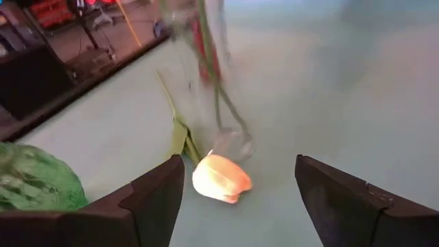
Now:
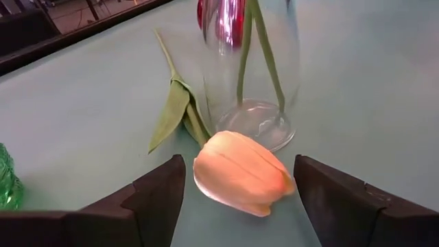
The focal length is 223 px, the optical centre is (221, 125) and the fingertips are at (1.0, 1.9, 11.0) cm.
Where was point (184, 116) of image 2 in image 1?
[185, 145]
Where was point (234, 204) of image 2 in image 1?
[216, 197]
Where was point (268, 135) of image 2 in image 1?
[237, 152]
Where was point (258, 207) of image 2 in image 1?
[230, 197]
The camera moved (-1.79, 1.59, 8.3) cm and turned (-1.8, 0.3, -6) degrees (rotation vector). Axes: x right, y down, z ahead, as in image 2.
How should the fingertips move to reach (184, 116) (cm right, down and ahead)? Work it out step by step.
Same point in image 1: (185, 145)
Lens distortion: small
With the camera's turn undone = (185, 145) rotated by (1.8, -0.3, 6) degrees = (182, 134)
Parallax in y = 134 - 116 = 18 px
Pixels from centre = 134 - 125 = 9 px
Depth = (focal length * move down - pixels from centre * move ahead) / parallax = (223 * 1.59 - 9 * 8.3) / 18 = (354.57 - 74.7) / 18 = 279.87 / 18 = 15.5 cm
Right of the camera = (x - centre x) * depth / focal length = (184 - 221) * 15.5 / 223 = -2.6 cm
Down from the camera = (y - centre y) * depth / focal length = (116 - 125) * 15.5 / 223 = -0.6 cm
Offset = (right, down, depth) - fingertips = (-2.6, -0.6, 15.5) - (1.0, 1.9, 11.0) = (-3.6, -2.5, 4.5) cm
Between the fingers? no
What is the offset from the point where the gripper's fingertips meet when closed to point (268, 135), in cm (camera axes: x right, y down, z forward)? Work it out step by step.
Same point in image 1: (237, 152)
Lens distortion: small
With the camera's turn undone = (237, 152) rotated by (1.8, -0.3, 6) degrees = (233, 146)
Parallax in x = 233 - 268 = -35 px
Pixels from centre = 233 - 221 = 12 px
Depth = (focal length * move right - pixels from centre * move ahead) / parallax = (223 * (-1.79) - 12 * 8.3) / (-35) = (-399.17 - 99.6) / (-35) = -498.77 / (-35) = 14.3 cm
Right of the camera = (x - centre x) * depth / focal length = (268 - 221) * 14.3 / 223 = 3.0 cm
Down from the camera = (y - centre y) * depth / focal length = (135 - 125) * 14.3 / 223 = 0.6 cm
Offset = (right, down, depth) - fingertips = (3.0, 0.6, 14.3) - (1.0, 1.9, 11.0) = (2.0, -1.3, 3.3) cm
Between the fingers? no
